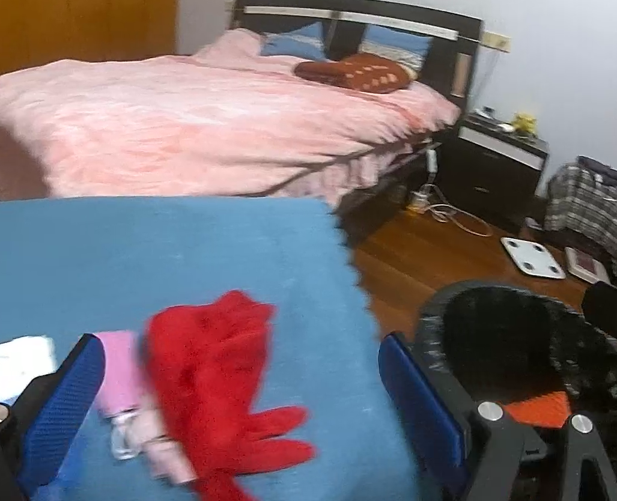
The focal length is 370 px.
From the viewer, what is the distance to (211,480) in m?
0.180

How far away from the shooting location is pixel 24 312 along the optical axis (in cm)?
27.0

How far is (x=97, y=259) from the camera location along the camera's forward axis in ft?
1.172

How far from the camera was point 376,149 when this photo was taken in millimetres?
1229

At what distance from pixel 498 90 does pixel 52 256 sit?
2.207 meters

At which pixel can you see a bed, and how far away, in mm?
(206, 118), 784 mm

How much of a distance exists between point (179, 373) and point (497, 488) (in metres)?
0.193

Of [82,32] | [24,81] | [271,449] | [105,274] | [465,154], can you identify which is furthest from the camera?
[82,32]

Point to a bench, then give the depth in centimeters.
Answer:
[134, 256], 37.3 centimeters

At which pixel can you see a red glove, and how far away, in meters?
[236,394], 0.216 meters

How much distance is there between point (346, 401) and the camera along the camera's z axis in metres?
0.272

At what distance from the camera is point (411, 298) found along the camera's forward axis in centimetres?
120.1

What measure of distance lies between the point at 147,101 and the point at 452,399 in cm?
98.0

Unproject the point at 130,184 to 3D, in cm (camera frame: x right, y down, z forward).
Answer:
(-30.0, -11.3, 56.8)

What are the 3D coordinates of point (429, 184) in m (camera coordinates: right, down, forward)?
(0.604, -0.313, 1.735)

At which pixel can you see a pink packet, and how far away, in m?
(128, 400), 0.207 m

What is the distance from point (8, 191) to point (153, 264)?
1.026m

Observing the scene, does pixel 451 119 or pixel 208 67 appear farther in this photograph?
pixel 451 119

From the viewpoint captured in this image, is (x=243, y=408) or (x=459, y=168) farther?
(x=459, y=168)

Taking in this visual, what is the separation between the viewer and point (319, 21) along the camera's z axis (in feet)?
7.100

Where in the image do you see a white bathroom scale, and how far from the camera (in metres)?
(533, 258), 1.536 metres

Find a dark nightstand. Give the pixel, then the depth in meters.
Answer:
(497, 166), 1.639 meters

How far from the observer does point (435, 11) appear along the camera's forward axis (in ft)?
5.749
